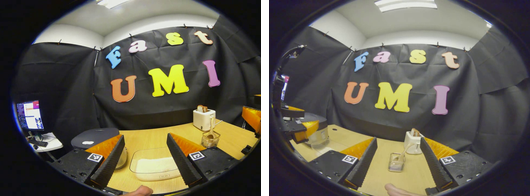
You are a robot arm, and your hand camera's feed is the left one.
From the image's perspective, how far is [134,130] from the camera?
0.824 metres

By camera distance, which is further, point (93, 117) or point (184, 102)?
point (93, 117)

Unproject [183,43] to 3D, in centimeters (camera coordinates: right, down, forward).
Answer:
(48.2, -61.0, 56.0)

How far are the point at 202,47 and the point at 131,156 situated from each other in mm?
1113

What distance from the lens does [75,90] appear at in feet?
2.811

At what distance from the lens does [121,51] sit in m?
0.912

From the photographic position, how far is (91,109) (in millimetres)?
952

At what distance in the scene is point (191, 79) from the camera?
56.7 centimetres

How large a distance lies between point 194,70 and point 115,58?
2.879 feet

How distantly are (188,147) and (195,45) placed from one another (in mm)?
931

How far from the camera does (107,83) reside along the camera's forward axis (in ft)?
3.148

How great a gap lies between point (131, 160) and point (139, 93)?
62.0cm

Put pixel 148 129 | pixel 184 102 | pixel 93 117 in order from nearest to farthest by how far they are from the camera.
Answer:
pixel 184 102 → pixel 148 129 → pixel 93 117

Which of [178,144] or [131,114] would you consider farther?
[131,114]

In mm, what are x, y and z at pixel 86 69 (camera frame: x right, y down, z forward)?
(-591, -414, 970)

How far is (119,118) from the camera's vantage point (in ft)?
2.890

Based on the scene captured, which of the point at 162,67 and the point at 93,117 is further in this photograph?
the point at 93,117

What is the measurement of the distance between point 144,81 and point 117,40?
0.868 meters

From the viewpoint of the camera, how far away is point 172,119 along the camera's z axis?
0.678 m

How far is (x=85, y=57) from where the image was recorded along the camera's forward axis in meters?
0.950

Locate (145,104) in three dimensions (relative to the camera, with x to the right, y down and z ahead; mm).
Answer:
(133, 69, 767)

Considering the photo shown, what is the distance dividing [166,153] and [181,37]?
1.113m

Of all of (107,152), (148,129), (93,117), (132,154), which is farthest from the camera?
(93,117)
